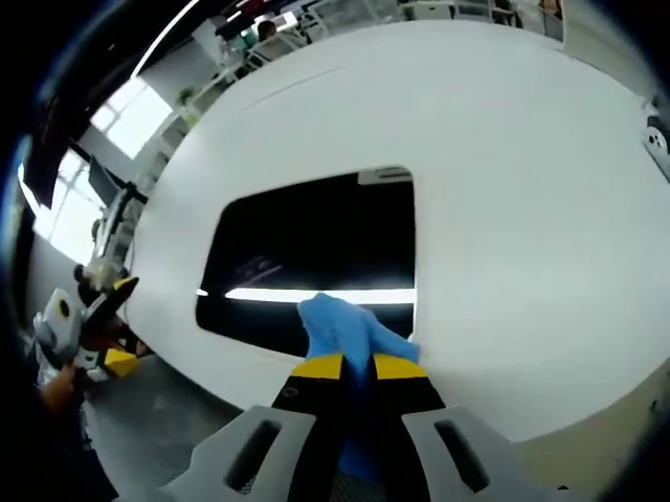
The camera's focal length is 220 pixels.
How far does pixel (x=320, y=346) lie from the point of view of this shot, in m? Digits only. 0.118
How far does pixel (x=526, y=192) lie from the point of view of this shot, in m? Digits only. 0.134
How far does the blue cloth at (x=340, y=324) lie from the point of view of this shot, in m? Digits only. 0.112
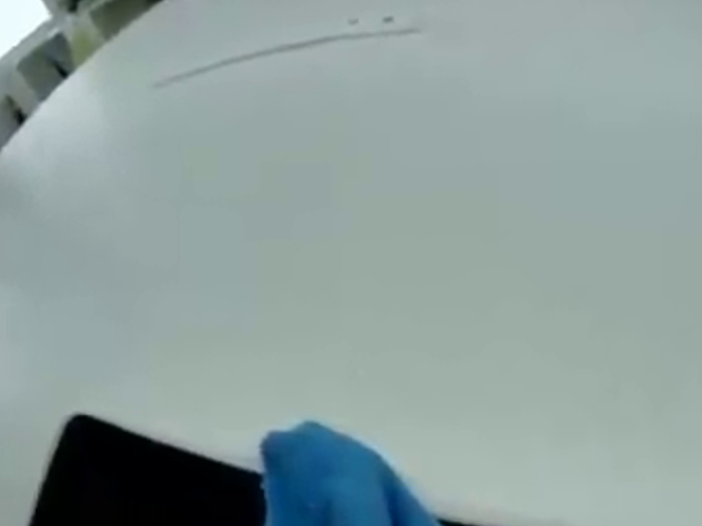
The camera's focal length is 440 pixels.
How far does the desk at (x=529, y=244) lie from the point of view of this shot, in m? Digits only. 0.181
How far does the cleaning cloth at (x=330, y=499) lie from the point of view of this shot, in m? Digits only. 0.101
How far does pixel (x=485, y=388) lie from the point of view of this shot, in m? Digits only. 0.147
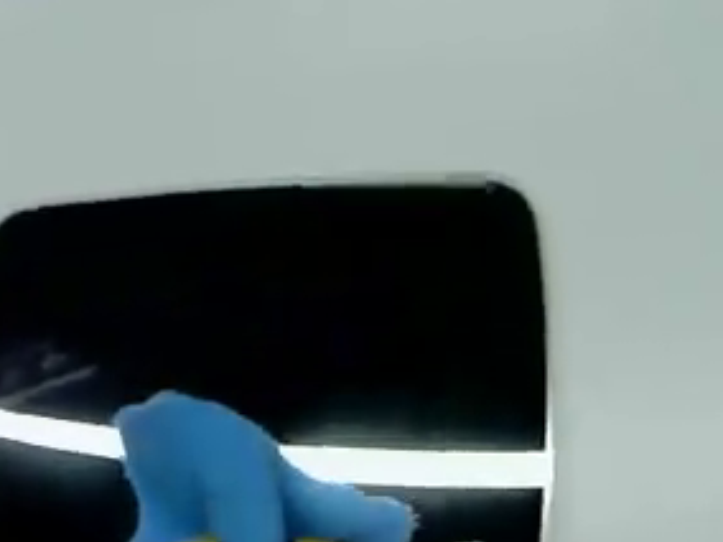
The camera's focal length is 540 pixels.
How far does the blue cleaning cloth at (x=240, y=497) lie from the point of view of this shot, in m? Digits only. 0.102
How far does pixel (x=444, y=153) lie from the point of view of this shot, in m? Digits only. 0.197
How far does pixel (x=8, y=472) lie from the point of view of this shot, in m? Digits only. 0.145
